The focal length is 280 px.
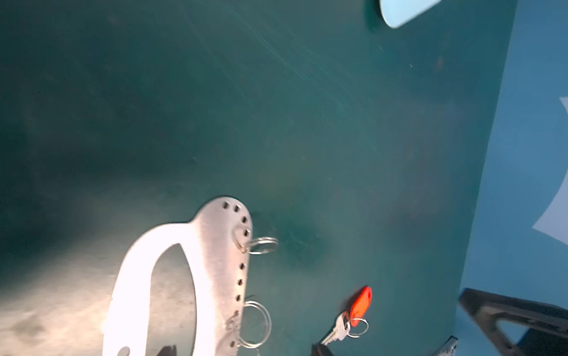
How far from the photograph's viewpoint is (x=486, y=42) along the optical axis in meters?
0.47

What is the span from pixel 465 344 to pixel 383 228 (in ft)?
1.50

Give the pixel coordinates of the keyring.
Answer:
[360, 306]

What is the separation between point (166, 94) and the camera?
0.422 feet

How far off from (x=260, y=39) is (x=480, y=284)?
0.62 metres

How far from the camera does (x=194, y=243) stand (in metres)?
0.15

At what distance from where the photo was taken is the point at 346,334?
0.956 ft

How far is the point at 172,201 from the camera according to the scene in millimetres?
137

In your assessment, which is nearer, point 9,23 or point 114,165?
point 9,23

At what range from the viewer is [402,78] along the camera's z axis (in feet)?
0.98

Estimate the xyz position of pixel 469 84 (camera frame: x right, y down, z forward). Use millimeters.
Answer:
(251, -118, 445)

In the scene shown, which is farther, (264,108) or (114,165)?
(264,108)

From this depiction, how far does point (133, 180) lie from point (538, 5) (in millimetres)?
704

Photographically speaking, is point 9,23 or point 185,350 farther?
point 185,350

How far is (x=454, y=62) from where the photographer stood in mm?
392

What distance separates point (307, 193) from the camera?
0.22 metres

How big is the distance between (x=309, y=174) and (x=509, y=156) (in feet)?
1.70

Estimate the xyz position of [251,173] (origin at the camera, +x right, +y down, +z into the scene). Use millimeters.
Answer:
(-21, -1, 173)
